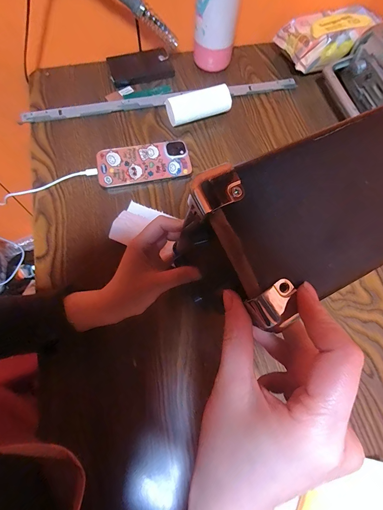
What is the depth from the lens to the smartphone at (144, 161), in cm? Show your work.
Edges: (97, 170), (189, 157)
True size across the view ≈ 14.9 cm
Apparent size = √((189 − 97)² + (170 − 157)²) = 93 px
Focal length ≈ 260 px
Distance = focal length × true size / apparent size = 260 × 14.9 / 93 = 41.7 cm
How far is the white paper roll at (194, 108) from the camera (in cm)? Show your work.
Edges: (166, 113), (230, 95)
True size across the view ≈ 11.3 cm
Apparent size = √((230 − 166)² + (113 − 95)²) = 66 px
Distance = focal length × true size / apparent size = 260 × 11.3 / 66 = 44.5 cm
